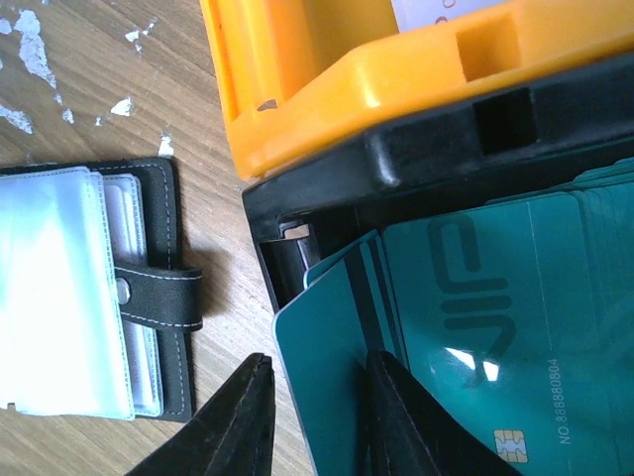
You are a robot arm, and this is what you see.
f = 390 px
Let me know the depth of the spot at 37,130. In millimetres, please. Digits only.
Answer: 156
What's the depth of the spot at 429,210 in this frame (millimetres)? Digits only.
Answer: 125
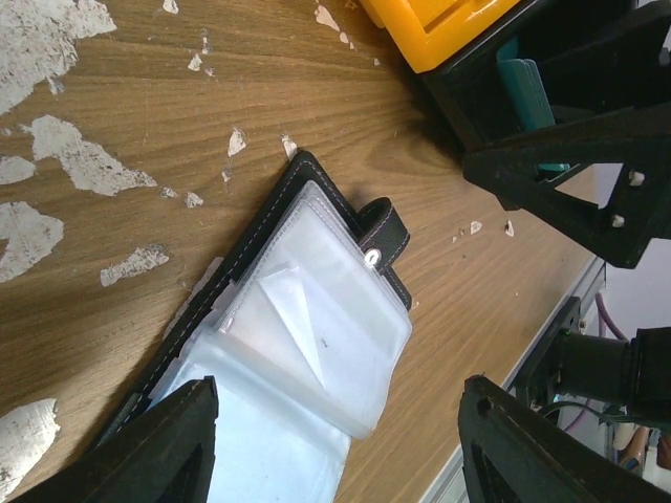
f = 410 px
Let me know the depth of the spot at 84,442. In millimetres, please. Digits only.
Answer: 107
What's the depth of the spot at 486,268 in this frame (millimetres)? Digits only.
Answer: 300
